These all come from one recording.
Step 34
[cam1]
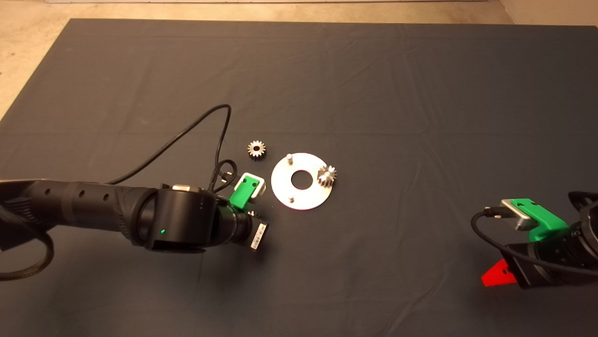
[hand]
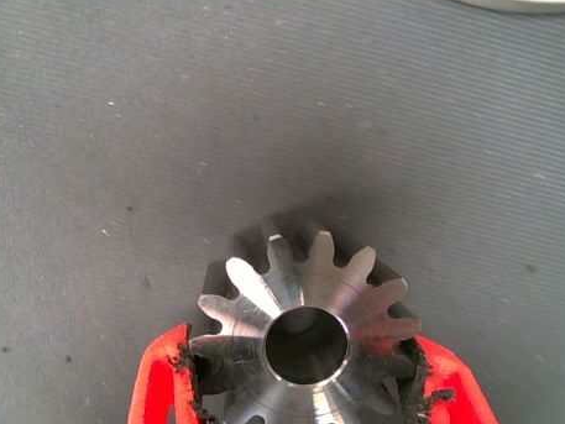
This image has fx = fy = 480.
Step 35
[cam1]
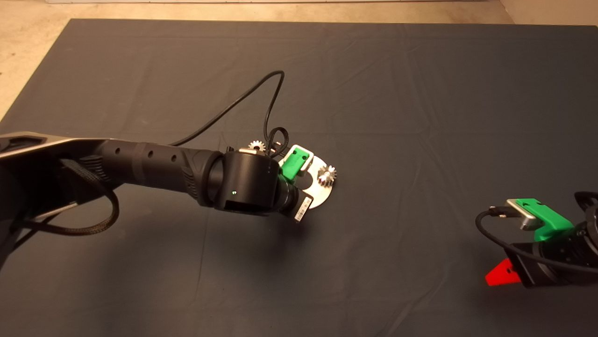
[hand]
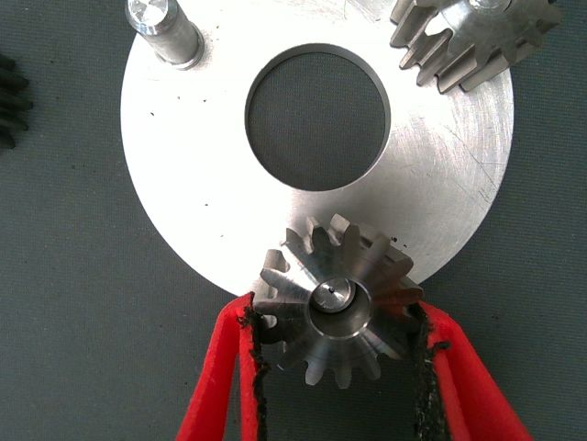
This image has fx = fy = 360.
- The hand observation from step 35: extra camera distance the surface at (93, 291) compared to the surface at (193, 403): 7 cm
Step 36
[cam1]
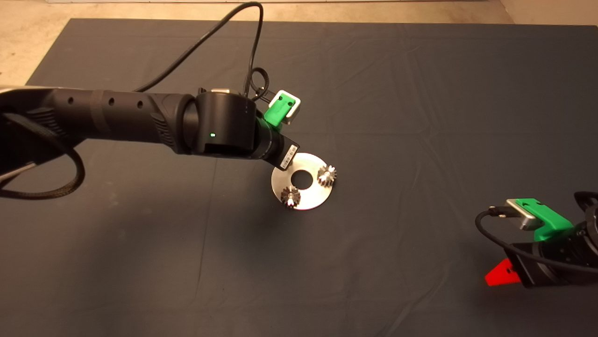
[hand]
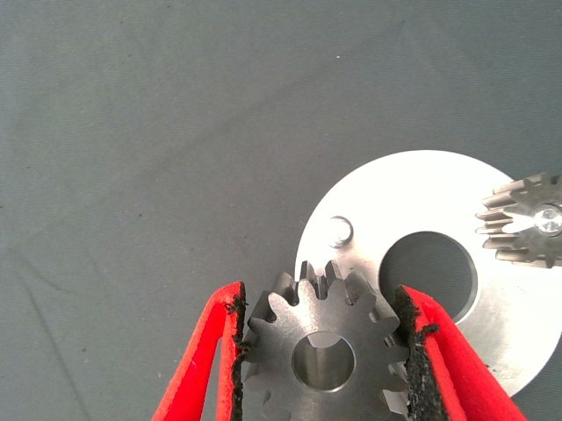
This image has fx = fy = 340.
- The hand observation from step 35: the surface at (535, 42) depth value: 10 cm
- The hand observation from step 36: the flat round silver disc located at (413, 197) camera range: 18 cm
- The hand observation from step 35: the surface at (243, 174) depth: 12 cm
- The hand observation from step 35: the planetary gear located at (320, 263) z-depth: 8 cm
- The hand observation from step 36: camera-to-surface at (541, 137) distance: 18 cm
